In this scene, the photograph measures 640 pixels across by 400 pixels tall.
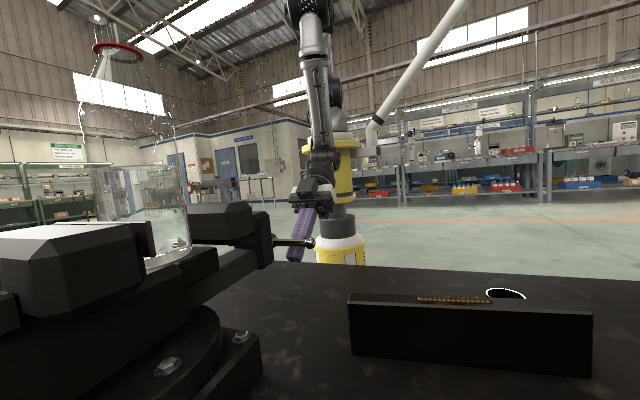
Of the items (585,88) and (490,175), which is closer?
(585,88)

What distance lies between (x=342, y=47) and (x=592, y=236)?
10.103 m

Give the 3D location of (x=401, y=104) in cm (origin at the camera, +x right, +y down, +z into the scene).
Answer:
(307.2, -360.0, 892.7)

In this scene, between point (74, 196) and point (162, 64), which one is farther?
point (162, 64)

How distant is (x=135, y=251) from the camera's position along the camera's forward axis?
5.86 inches

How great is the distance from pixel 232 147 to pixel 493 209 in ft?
26.683

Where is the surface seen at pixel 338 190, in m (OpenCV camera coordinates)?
(0.053, -0.027, 0.674)

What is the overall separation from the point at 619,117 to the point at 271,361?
20.847 feet

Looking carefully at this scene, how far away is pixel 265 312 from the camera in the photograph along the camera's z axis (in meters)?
0.341

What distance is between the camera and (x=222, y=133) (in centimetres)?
894.2

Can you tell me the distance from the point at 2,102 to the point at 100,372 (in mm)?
12005

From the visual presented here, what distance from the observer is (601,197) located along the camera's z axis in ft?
12.892

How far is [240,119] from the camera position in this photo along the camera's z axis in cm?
1245.7

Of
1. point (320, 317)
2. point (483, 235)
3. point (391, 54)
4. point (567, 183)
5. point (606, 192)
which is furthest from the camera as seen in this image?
point (391, 54)

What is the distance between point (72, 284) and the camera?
12.1 centimetres

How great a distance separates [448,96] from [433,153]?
13.765ft

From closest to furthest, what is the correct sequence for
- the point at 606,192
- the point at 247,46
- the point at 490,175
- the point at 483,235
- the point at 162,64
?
1. the point at 483,235
2. the point at 606,192
3. the point at 490,175
4. the point at 247,46
5. the point at 162,64

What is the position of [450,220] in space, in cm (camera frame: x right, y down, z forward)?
(182.1, 28.6, 330.5)

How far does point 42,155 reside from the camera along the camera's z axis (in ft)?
25.218

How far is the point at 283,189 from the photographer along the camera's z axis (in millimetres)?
8074

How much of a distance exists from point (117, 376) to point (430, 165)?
16.496 feet

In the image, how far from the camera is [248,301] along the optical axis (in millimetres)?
377
